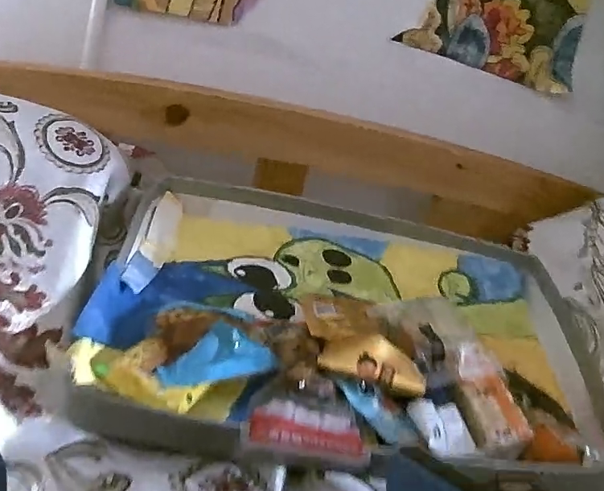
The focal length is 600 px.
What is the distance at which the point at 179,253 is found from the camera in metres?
0.453

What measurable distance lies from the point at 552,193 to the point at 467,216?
0.108 meters

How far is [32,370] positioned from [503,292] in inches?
15.50

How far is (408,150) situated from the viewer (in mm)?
576

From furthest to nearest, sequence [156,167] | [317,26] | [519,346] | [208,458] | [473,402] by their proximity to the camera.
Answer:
[317,26]
[156,167]
[519,346]
[473,402]
[208,458]

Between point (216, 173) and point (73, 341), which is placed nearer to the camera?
point (73, 341)

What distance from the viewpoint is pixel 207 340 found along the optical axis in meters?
0.332

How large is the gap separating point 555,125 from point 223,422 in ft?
1.862

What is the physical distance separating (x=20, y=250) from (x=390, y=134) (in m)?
0.364

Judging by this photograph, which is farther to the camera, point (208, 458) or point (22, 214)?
point (22, 214)

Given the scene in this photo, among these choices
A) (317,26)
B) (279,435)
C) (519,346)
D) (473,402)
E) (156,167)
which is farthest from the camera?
(317,26)

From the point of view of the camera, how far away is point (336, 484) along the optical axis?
0.305 m

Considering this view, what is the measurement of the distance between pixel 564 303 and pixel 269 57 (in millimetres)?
362

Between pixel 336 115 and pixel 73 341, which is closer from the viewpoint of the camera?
pixel 73 341

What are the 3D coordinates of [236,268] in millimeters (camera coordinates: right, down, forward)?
(-50, 18, 458)

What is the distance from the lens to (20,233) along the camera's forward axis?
340 mm

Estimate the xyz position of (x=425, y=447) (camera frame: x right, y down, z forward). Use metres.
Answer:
(0.070, 0.108, 0.309)

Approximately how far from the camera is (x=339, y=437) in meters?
0.293

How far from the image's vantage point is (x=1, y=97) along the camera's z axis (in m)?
0.411

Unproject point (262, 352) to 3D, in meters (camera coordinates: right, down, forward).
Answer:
(-0.022, 0.061, 0.339)

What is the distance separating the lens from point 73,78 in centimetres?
48.9

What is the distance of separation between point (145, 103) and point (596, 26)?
541mm

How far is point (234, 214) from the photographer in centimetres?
50.3
